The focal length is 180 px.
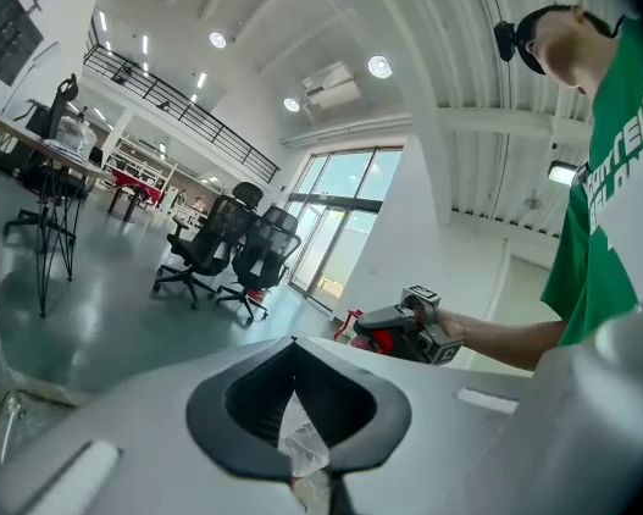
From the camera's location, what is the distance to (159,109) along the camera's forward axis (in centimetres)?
289.7

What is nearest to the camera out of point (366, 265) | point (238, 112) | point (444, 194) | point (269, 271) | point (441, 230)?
point (269, 271)

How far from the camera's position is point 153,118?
2.93 m

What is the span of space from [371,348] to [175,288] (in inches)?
71.91

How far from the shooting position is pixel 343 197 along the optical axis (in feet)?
15.44

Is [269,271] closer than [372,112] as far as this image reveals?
Yes

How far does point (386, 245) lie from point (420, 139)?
2.07 m

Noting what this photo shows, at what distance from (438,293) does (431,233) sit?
99.8 centimetres

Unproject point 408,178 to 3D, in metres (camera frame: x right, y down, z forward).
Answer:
(1.802, -1.576, 3.503)

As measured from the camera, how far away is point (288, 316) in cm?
251.7

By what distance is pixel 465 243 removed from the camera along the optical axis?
8.586ft

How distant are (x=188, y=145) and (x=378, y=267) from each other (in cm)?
591.6

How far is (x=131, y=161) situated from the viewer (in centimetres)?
333.1

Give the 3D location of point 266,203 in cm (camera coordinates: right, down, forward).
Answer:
(-196.9, -198.8, 633.4)

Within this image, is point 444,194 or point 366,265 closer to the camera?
point 444,194

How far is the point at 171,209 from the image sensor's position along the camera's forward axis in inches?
193.02

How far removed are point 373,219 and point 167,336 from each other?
4.08 metres

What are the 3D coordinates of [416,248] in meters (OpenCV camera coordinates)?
(1.633, -0.146, 3.064)

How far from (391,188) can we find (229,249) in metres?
3.41

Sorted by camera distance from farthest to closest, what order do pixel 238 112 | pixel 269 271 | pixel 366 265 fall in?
pixel 238 112 → pixel 366 265 → pixel 269 271

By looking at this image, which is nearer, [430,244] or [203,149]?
[430,244]

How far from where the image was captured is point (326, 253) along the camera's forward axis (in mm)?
4483

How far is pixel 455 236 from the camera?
2.73 meters
